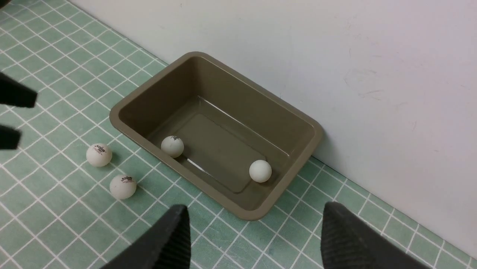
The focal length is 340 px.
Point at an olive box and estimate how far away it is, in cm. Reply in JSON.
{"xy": [160, 98], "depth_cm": 62.3}
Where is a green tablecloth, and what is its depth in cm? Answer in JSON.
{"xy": [56, 74], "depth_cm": 69.3}
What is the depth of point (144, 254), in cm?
8.3
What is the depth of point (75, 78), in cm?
69.5
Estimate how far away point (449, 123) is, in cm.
45.1
